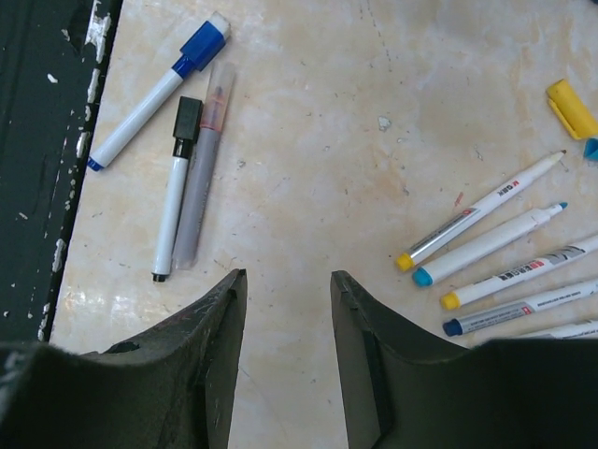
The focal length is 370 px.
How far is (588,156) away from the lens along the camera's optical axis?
235mm

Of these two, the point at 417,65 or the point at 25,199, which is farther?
the point at 417,65

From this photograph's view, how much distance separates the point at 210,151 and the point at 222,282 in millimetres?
103

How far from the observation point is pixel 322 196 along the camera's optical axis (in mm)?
222

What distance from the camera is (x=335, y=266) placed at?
0.735 ft

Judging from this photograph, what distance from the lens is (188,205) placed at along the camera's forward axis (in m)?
0.206

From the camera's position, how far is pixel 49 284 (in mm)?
206

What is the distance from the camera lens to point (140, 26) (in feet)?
0.683

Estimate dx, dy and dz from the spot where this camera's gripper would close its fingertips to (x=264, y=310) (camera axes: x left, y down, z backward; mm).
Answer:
(17, 29, -71)

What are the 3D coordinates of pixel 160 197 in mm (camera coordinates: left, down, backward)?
(80, -17, -212)

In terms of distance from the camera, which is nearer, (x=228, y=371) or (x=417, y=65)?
(x=228, y=371)

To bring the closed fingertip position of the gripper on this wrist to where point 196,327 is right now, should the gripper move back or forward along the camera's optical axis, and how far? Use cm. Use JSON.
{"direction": "back", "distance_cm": 6.2}

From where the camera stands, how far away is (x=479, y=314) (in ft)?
0.744

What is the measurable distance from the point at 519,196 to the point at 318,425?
19.4 centimetres

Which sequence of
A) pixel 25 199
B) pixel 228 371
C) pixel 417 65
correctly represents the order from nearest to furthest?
pixel 228 371 → pixel 25 199 → pixel 417 65

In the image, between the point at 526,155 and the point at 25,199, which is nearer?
the point at 25,199

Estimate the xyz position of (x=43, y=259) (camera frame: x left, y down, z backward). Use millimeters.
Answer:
(144, 18, -205)

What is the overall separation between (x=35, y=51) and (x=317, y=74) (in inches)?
6.25

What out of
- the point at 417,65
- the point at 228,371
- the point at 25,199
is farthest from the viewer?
the point at 417,65

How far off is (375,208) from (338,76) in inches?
3.27

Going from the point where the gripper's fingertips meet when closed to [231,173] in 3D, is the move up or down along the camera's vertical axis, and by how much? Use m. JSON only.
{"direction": "up", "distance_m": 0.052}

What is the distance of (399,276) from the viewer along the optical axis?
0.749 feet

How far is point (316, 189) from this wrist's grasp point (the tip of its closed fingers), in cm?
8.6

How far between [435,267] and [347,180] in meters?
0.075

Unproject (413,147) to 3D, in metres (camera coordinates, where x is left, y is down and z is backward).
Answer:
(-0.071, -0.050, -0.227)

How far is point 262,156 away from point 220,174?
0.026 meters

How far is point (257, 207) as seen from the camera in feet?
0.716
